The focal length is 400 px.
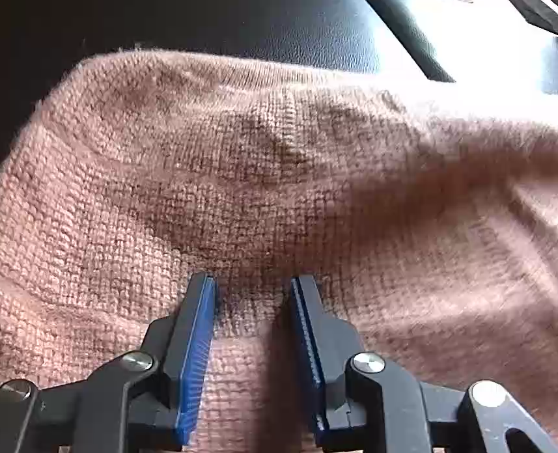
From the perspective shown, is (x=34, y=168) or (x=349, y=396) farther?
(x=34, y=168)

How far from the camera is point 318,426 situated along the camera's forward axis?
0.243ft

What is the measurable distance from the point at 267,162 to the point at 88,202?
2.74 inches

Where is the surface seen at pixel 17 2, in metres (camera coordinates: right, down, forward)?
(-0.264, -0.218, 0.291)

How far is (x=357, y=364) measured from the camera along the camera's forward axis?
3.22 inches

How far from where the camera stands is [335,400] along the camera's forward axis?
7.8cm

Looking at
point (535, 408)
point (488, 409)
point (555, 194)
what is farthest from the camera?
point (555, 194)

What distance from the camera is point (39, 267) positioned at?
0.373 ft

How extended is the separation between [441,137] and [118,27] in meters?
0.264

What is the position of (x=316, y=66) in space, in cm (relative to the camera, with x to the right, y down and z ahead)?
(2.9, -11.7, 27.8)

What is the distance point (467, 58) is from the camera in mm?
342

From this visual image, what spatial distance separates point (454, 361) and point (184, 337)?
0.086 meters

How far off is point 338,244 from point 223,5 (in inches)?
11.12

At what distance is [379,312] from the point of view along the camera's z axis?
0.421ft

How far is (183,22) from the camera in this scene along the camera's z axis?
0.958ft

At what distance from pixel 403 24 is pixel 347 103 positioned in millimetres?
269

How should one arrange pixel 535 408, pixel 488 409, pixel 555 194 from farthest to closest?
pixel 555 194 > pixel 535 408 > pixel 488 409

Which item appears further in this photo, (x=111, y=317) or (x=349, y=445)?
(x=111, y=317)

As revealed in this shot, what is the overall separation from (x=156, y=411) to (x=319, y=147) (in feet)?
0.376

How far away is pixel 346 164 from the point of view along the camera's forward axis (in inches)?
5.91

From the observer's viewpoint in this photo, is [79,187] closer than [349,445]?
No

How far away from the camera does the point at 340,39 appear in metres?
0.311

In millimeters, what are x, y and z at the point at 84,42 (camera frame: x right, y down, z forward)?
(-150, -139, 258)
